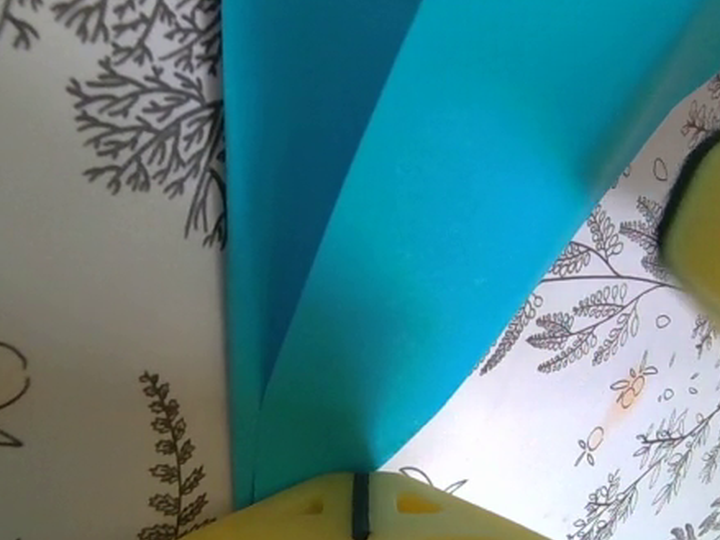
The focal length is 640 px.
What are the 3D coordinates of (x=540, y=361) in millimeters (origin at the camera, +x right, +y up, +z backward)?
(33, -17, -117)

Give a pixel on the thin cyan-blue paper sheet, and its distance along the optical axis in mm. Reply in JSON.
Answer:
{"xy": [473, 202], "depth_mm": 90}

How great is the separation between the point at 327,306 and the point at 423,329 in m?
0.02

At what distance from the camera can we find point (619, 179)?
0.12 meters

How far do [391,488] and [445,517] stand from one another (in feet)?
0.03

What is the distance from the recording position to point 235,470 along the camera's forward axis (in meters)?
0.08

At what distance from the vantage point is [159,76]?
62mm

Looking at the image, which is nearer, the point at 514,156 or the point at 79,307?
the point at 79,307

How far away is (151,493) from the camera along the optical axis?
7.4cm

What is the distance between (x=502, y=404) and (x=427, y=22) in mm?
67

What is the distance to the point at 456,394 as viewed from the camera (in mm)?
105

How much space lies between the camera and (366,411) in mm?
90

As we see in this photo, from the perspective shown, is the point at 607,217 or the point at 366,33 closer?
the point at 366,33

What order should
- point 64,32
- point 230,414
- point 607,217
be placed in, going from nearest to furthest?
point 64,32 → point 230,414 → point 607,217

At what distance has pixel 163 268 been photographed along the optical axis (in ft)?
0.22

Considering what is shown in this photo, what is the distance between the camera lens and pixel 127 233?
6.4 centimetres

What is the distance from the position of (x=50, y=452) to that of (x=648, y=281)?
0.386 feet

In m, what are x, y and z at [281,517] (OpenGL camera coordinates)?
(-0.009, -0.029, -0.076)
